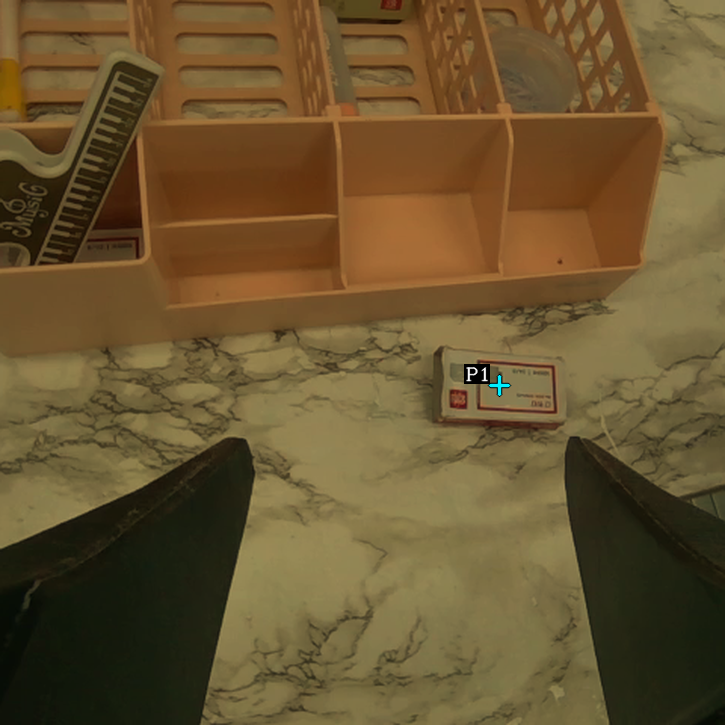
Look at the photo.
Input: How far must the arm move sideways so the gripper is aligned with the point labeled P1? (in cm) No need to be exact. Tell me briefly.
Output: Close to 4 cm right.
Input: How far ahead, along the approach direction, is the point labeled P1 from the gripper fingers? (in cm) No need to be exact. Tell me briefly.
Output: 13 cm along the approach axis.
